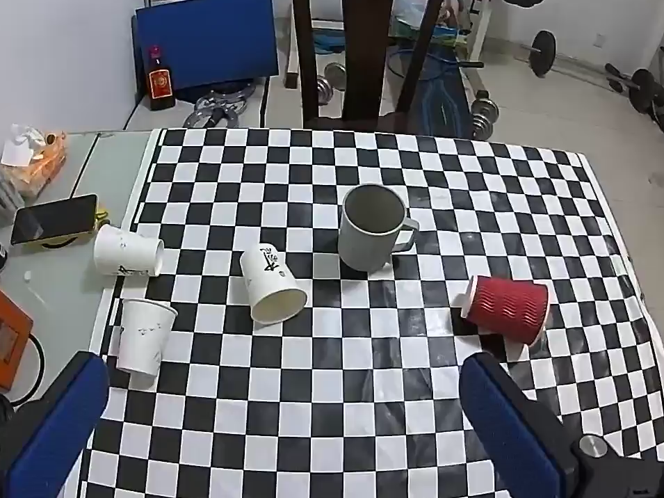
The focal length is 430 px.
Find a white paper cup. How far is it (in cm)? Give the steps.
Position in the image: (270, 282)
Edges: (265, 243), (282, 321)
Size in pixels = sqrt((282 - 265)**2 + (321 - 243)**2) = 80 px
Actual size ~ 10.7 cm
Distance = focal length * actual size / size in pixels = 430 * 10.7 / 80 = 57.5 cm
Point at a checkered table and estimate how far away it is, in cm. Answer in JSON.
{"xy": [347, 418], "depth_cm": 48.9}
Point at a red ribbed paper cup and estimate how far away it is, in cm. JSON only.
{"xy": [507, 307], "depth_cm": 49.7}
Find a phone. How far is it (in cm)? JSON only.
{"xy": [53, 218], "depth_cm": 64.4}
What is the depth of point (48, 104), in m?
0.812
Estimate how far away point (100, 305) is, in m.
0.579
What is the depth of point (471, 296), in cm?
52.5
